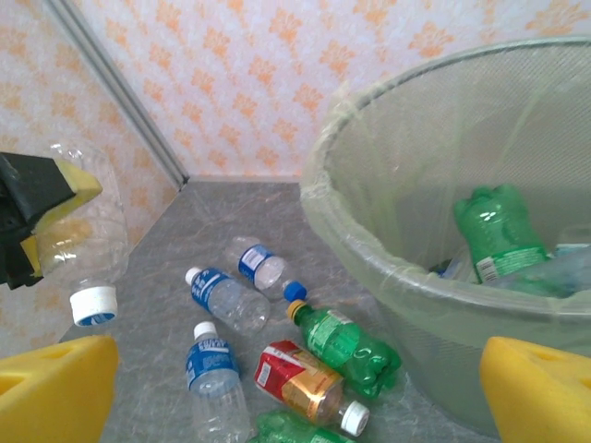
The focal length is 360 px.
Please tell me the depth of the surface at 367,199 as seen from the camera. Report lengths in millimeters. 341 mm
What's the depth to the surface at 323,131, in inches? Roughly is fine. 12 in
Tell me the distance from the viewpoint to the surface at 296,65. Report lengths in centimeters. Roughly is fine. 61 cm
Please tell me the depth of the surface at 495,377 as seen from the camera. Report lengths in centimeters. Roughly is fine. 9 cm
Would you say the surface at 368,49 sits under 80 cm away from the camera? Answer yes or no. yes
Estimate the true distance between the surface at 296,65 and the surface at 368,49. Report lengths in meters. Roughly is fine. 0.13 m
